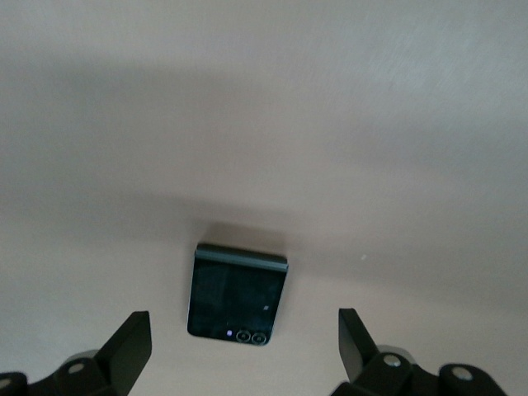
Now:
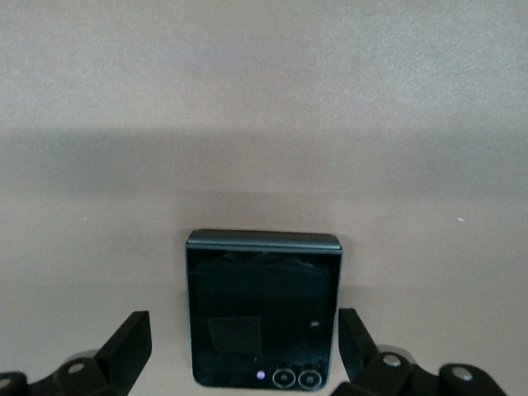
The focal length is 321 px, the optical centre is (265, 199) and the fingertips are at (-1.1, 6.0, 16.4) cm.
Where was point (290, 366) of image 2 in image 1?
[248, 330]
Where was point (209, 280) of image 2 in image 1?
[206, 276]
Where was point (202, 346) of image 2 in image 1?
[195, 312]
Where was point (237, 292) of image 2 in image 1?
[222, 284]
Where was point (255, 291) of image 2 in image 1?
[233, 285]
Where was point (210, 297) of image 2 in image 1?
[205, 285]
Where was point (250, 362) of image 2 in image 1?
[224, 325]
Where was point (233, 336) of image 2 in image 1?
[215, 308]
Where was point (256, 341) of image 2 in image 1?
[229, 313]
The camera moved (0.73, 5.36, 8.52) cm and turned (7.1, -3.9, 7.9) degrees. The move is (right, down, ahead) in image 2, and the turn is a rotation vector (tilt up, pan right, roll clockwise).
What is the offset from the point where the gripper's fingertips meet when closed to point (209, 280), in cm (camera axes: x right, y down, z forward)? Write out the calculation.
Match in image 1: (206, 276)
Lens distortion: small
Corrected for the turn = (206, 276) rotated by (-7.1, 3.9, -7.9) degrees = (241, 325)
Shift in y = 325 - 280 = 45 px
Pixels from centre = 325 - 199 = 126 px
Depth = (focal length * move down - pixels from centre * move ahead) / shift = (321 * 5.36 - 126 * 8.52) / 45 = (1720.56 - 1073.52) / 45 = 647.04 / 45 = 14.4 cm
Right of the camera = (x - centre x) * depth / focal length = (209 - 265) * 14.4 / 321 = -2.5 cm
Down from the camera = (y - centre y) * depth / focal length = (280 - 199) * 14.4 / 321 = 3.6 cm
From the fingertips = (right, down, depth) - fingertips = (-2.5, 3.6, 14.4) - (-1.1, 6.0, 16.4) = (-1.4, -2.4, -2.0) cm
Between the fingers? no
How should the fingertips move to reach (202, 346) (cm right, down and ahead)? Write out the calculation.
Match in image 1: (195, 312)
Lens distortion: small
Corrected for the turn = (195, 312) rotated by (-7.1, 3.9, -7.9) degrees = (234, 365)
Shift in x = 234 - 202 = 32 px
Pixels from centre = 234 - 265 = -31 px
Depth = (focal length * move right - pixels from centre * move ahead) / shift = (321 * 0.73 - (-31) * 8.52) / 32 = (234.33 - (-264.12)) / 32 = 498.45 / 32 = 15.6 cm
Right of the camera = (x - centre x) * depth / focal length = (202 - 265) * 15.6 / 321 = -3.1 cm
Down from the camera = (y - centre y) * depth / focal length = (346 - 199) * 15.6 / 321 = 7.1 cm
From the fingertips = (right, down, depth) - fingertips = (-3.1, 7.1, 15.6) - (-1.1, 6.0, 16.4) = (-2.0, 1.1, -0.8) cm
Between the fingers? maybe
